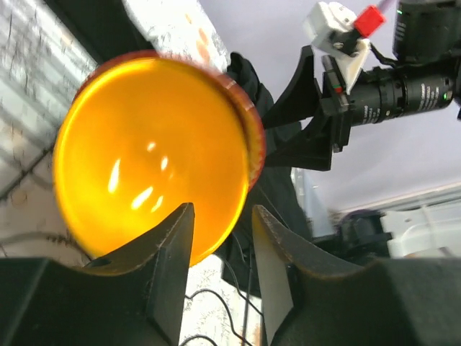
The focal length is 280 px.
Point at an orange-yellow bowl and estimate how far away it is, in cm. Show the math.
Position in the image: (160, 133)
Endpoints: (60, 130), (245, 196)
Size in pixels = √((245 − 60)² + (196 − 130)²) = 196 px
True size ≈ 10.4 cm
Distance from the camera = focal length × true size / size in pixels = 280 × 10.4 / 196 = 14.9 cm
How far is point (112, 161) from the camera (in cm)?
15.2
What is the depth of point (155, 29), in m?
0.339
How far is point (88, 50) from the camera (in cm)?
20.1
